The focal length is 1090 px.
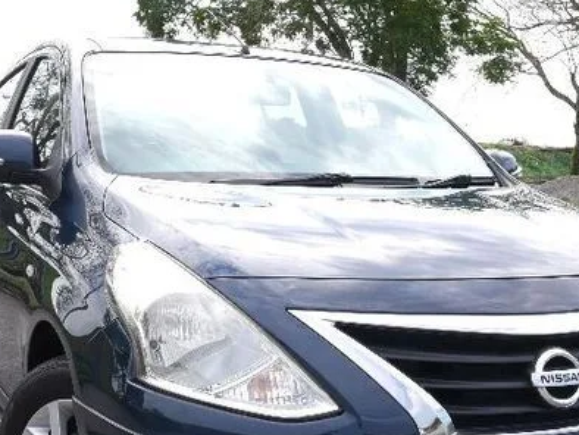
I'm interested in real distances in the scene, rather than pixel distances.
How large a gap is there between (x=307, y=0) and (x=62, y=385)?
74.5 feet

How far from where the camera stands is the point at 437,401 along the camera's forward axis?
2232 mm

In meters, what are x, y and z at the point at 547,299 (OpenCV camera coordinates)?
(0.59, 0.18, 2.44)

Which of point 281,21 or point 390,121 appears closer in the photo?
point 390,121

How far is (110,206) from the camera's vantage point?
289cm

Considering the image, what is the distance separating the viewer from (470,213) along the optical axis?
10.0 feet

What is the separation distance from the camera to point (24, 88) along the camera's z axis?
174 inches

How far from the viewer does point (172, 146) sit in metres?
3.41

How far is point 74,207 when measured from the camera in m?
3.03

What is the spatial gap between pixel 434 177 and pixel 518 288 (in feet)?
4.07

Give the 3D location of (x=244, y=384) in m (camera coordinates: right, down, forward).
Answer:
(-0.09, 0.35, 2.27)

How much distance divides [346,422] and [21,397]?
1088mm

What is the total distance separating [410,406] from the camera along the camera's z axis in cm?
221

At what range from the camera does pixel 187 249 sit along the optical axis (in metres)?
2.54

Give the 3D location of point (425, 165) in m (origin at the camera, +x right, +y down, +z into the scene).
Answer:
(0.47, -0.18, 3.77)

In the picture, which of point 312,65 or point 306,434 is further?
point 312,65

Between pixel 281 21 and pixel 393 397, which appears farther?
pixel 281 21

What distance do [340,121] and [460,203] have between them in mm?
804

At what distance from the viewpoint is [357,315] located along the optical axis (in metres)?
2.29

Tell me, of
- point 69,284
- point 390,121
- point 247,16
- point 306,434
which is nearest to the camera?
point 306,434

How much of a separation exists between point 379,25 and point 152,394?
73.8ft

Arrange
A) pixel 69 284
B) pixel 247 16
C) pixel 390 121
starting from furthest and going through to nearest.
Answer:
1. pixel 247 16
2. pixel 390 121
3. pixel 69 284

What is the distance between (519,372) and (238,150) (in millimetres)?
1460
